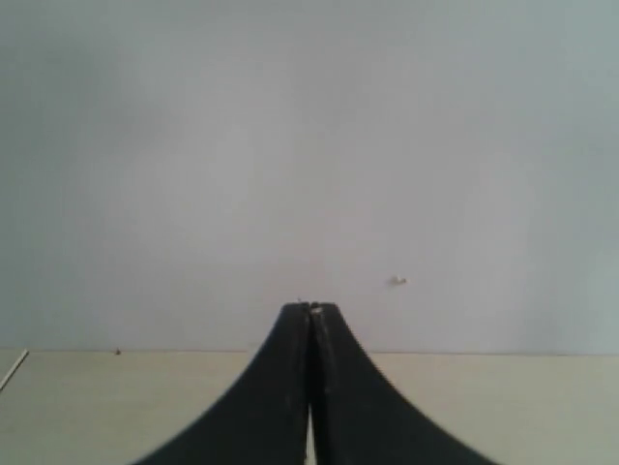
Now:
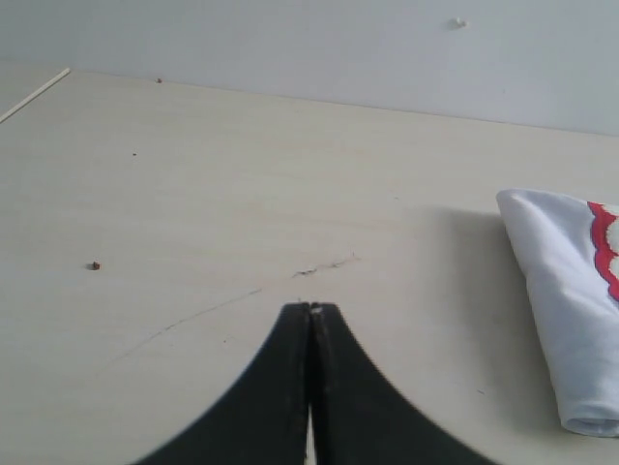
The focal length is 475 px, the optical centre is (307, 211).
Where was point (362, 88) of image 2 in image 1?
hidden
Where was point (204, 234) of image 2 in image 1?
out of view
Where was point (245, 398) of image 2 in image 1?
on the gripper
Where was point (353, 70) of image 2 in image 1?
hidden
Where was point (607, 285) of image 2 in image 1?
out of view
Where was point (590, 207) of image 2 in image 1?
out of view
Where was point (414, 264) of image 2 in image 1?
out of view
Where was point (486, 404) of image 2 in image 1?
out of view
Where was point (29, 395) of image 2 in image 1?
out of view
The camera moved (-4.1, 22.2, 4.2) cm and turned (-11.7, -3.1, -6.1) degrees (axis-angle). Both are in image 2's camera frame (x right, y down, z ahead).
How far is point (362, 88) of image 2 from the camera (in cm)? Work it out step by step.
In image 1: hidden, so can't triangulate
Depth by eye ≈ 65.9 cm
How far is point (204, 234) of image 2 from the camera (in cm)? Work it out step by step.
In image 1: out of view, so can't triangulate
Depth by eye ≈ 40.8 cm
